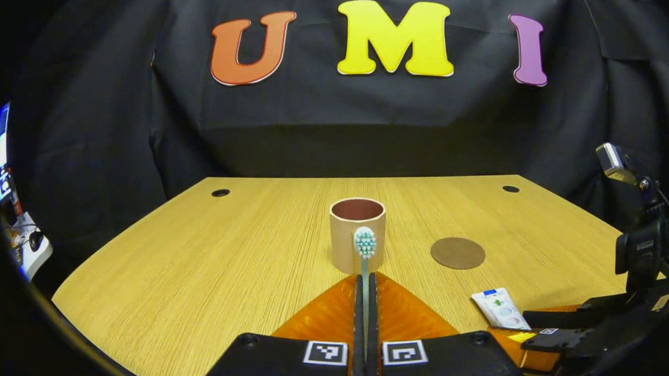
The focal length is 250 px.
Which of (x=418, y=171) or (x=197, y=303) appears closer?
(x=197, y=303)

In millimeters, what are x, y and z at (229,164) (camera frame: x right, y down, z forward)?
(-357, -87, 773)

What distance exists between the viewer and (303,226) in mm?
449

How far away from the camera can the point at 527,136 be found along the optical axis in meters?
0.613

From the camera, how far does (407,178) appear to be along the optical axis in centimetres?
67.0

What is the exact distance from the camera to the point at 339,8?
567mm

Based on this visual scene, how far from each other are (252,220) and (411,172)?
0.493m

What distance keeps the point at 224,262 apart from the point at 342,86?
0.600 m

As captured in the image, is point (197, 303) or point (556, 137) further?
point (556, 137)

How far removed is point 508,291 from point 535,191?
18.25 inches

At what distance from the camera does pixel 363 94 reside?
0.661 meters

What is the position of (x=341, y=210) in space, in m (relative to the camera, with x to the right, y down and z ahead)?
(0.009, 0.035, 0.336)

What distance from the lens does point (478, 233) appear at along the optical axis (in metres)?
0.378

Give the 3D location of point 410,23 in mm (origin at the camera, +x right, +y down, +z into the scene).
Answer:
(212, -576, 562)

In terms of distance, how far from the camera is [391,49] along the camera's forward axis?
0.601m

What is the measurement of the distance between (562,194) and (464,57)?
0.603 metres

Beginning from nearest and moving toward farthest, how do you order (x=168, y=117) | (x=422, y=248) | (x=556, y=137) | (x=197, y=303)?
(x=197, y=303), (x=422, y=248), (x=556, y=137), (x=168, y=117)

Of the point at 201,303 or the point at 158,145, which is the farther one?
the point at 158,145

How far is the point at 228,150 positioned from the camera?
75.0 cm

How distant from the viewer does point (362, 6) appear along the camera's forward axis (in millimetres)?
558

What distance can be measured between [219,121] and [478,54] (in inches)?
34.63

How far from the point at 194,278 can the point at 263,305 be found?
127 mm

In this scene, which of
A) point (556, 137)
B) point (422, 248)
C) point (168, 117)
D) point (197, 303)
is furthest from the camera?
point (168, 117)
